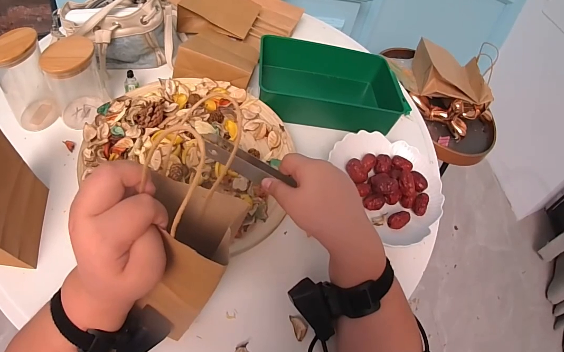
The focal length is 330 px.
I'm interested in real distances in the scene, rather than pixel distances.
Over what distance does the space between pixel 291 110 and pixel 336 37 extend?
32.6 centimetres

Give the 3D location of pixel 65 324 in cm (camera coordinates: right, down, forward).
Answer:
(-16.9, 13.0, 20.4)

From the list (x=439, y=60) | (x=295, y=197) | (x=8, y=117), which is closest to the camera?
(x=295, y=197)

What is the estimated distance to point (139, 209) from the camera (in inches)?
7.51

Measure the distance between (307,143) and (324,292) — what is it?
0.26 m

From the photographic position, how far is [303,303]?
31.3cm

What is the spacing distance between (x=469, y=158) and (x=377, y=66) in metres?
0.46

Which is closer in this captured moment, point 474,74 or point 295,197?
point 295,197

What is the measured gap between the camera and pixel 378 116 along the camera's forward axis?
1.839ft

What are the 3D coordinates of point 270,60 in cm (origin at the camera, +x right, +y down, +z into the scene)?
(-1.8, -21.5, 58.0)

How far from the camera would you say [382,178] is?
45.5cm

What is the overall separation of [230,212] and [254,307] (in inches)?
5.84

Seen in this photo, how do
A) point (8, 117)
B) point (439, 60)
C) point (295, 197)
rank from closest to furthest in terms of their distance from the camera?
point (295, 197) → point (8, 117) → point (439, 60)

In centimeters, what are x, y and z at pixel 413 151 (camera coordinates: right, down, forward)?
(21.2, -3.4, 49.0)

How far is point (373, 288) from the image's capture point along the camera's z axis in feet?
0.99

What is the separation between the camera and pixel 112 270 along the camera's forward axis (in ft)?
0.58

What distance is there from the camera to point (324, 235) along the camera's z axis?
310 millimetres

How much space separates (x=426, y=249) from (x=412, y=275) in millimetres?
49

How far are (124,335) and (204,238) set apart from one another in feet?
0.40

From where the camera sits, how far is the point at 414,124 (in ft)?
1.97

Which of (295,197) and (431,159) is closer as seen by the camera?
(295,197)

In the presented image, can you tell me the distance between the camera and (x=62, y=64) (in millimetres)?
345

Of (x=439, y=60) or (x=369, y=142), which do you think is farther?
(x=439, y=60)
